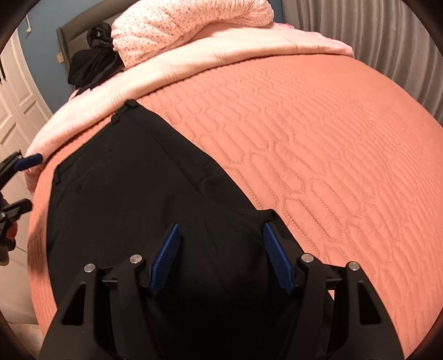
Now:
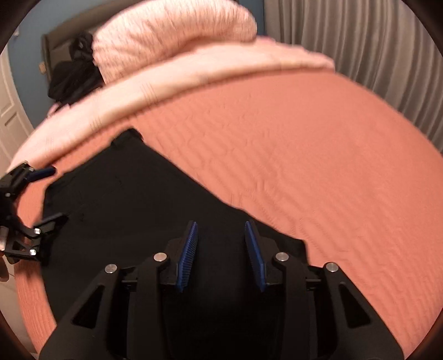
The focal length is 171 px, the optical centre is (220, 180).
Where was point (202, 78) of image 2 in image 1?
[220, 57]
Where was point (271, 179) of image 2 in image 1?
[283, 141]
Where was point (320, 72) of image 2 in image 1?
[338, 56]
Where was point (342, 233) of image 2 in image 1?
[354, 198]
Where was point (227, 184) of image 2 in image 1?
[240, 143]
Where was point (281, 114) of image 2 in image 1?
[296, 88]
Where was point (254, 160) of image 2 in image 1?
[267, 125]
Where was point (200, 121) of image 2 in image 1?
[217, 93]
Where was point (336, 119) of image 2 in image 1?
[351, 96]
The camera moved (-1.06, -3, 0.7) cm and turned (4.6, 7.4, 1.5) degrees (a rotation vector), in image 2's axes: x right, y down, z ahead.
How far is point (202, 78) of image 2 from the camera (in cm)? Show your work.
Match in image 1: (220, 57)
Lens distortion: too large to triangulate
Depth by eye ≈ 38.6 cm
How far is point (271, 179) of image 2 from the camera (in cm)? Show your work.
Match in image 1: (283, 141)
Lens distortion: too large to triangulate
Depth by eye ≈ 18.9 cm
